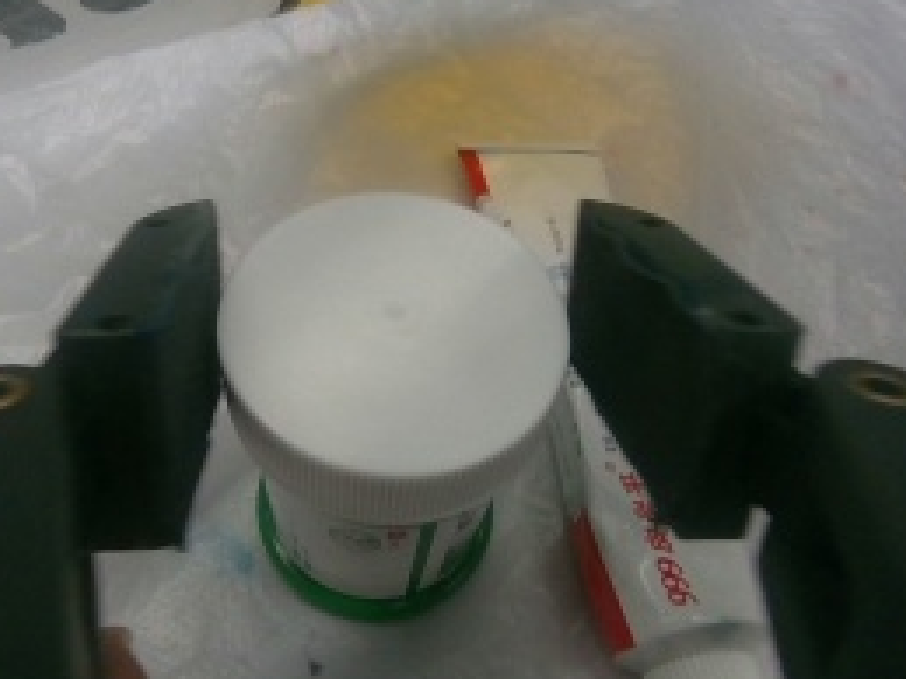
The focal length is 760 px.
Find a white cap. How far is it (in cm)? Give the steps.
Location: (390, 320)
Endpoints: (225, 360), (564, 360)
Span in the image = 564 - 225 = 339 px
Actual span ~ 3.4 cm
Distance = focal length * actual span / span in the image = 760 * 3.4 / 339 = 7.6 cm
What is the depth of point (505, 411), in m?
0.073
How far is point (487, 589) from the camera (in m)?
0.119
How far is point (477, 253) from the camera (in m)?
0.085
